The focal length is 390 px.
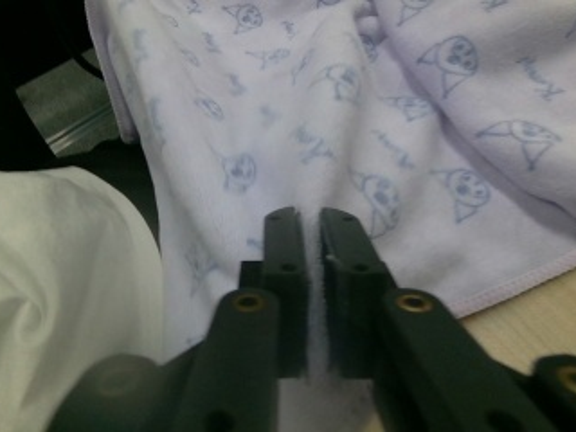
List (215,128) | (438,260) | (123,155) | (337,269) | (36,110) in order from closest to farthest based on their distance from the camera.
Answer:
(337,269), (438,260), (215,128), (123,155), (36,110)

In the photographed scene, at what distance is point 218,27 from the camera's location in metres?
0.242

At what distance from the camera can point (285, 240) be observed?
91 mm

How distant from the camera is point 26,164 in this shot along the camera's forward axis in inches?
18.49

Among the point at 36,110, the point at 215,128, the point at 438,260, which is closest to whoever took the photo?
the point at 438,260

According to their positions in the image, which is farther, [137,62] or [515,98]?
[137,62]

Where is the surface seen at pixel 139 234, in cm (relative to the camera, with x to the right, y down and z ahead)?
(-10.6, 1.3, 27.4)

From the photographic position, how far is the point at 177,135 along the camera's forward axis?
184 millimetres

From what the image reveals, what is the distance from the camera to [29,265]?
0.733ft

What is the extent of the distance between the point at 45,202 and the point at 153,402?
255 millimetres

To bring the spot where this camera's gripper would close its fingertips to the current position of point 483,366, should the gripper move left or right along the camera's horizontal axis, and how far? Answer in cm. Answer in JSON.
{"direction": "right", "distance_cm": 2.2}

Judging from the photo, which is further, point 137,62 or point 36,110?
point 36,110

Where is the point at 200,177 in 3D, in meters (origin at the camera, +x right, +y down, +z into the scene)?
(-0.039, -0.017, 0.173)

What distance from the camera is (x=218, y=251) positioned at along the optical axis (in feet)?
0.523

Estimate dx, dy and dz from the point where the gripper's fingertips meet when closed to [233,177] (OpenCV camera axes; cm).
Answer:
(-3.0, -2.4, 6.4)

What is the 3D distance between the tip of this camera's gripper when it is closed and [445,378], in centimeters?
6.4

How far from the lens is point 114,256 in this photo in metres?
0.255

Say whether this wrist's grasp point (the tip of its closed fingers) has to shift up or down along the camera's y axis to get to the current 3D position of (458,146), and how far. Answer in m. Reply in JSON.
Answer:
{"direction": "up", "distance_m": 0.039}

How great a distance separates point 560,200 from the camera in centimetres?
16.0

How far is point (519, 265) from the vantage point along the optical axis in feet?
0.537

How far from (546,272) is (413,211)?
57 mm

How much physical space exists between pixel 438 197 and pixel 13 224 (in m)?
0.251

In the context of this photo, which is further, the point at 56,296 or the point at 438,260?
the point at 56,296

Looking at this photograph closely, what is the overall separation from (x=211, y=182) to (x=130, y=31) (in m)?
0.106

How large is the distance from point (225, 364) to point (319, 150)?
0.111 metres

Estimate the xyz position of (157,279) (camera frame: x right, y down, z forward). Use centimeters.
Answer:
(-8.5, 4.1, 25.0)

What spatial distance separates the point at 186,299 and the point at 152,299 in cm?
8.7
